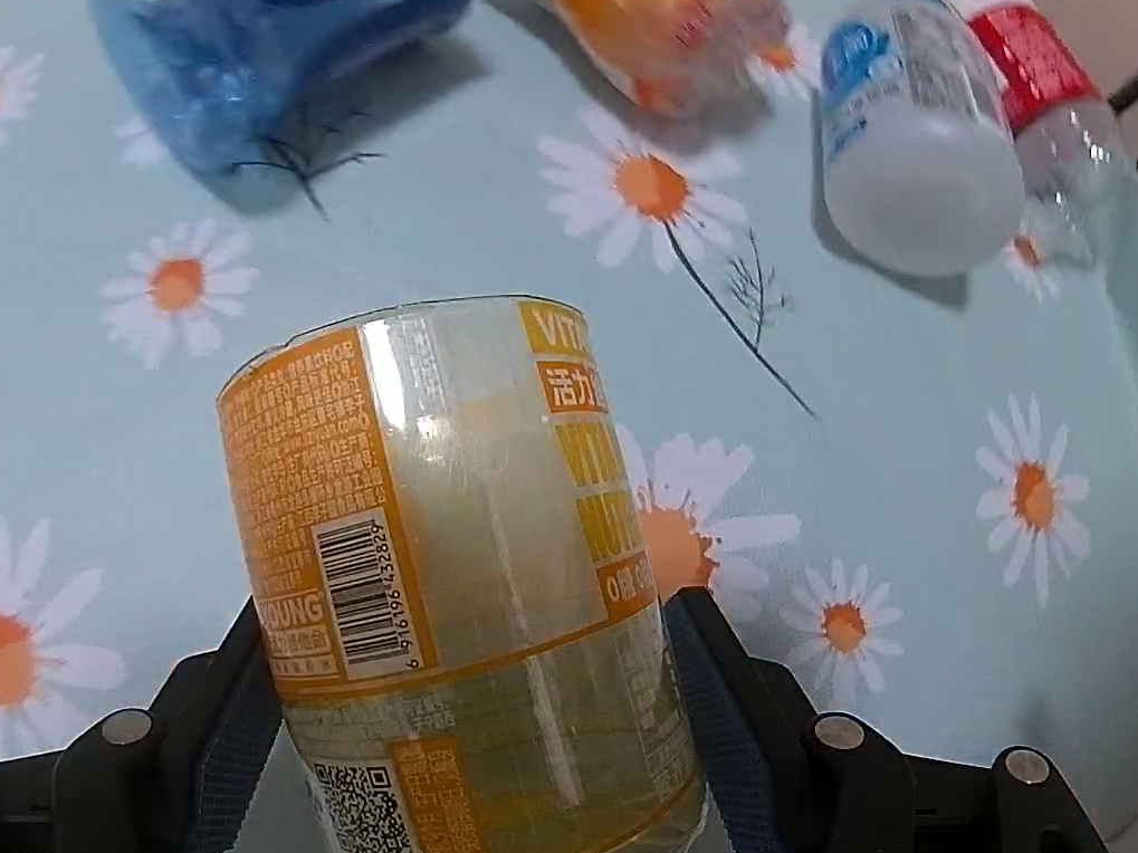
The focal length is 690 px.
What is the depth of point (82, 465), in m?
0.140
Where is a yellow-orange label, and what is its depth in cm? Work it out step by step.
Position in the image: (333, 580)
Endpoints: (278, 354), (358, 682)
Size in the image = √((358 − 278)² + (682 − 354)²) = 338 px
Real size ≈ 3.8 cm
Depth = focal length × real size / size in the image = 690 × 3.8 / 338 = 7.8 cm
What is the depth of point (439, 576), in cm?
7.1
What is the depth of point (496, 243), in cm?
17.0
